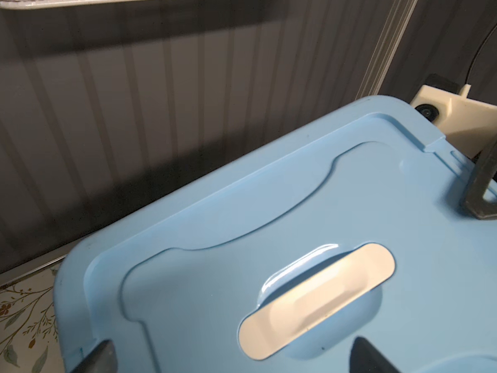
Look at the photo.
> What distance separates the white handle from the camera? No need to be exact.
7 inches
> How long is the white handle please? No need to be exact.
5 inches
